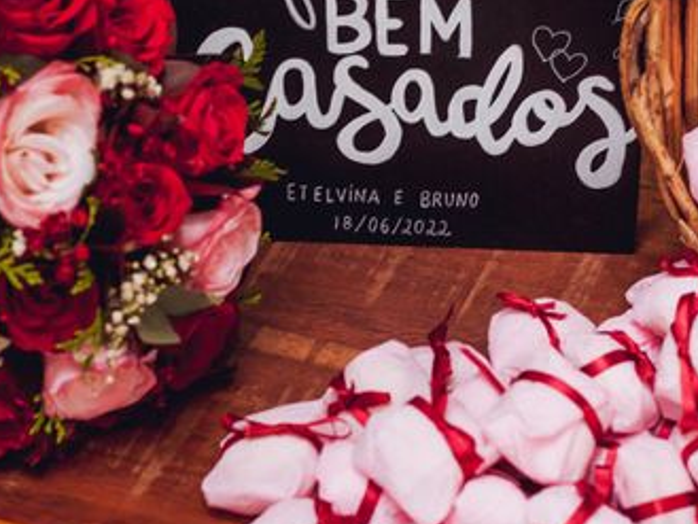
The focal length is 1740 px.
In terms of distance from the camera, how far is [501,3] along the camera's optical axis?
1382 millimetres

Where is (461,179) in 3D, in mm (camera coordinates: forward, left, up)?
(1435, -93, 68)

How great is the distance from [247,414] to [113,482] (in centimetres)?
12

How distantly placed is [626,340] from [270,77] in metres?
0.39

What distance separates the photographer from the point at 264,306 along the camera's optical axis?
1.41 metres

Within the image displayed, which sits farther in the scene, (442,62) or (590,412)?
(442,62)

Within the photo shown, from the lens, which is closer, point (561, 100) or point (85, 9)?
point (85, 9)

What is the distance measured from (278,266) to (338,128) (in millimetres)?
126

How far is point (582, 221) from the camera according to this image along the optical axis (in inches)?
56.5

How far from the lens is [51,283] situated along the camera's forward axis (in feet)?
3.85

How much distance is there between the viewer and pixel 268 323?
1.40m

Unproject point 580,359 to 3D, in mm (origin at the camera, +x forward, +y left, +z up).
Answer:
(1200, -160, -68)

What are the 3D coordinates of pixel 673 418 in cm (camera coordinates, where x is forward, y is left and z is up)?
(118, -22, -11)

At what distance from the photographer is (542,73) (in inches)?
54.9

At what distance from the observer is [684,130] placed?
1332 mm

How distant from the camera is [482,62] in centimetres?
140

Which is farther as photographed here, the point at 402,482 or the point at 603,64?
the point at 603,64

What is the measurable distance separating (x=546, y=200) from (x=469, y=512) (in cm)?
38

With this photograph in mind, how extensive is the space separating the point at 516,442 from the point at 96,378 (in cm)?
30

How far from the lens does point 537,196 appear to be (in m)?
1.43

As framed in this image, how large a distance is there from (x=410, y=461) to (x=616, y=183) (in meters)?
0.39
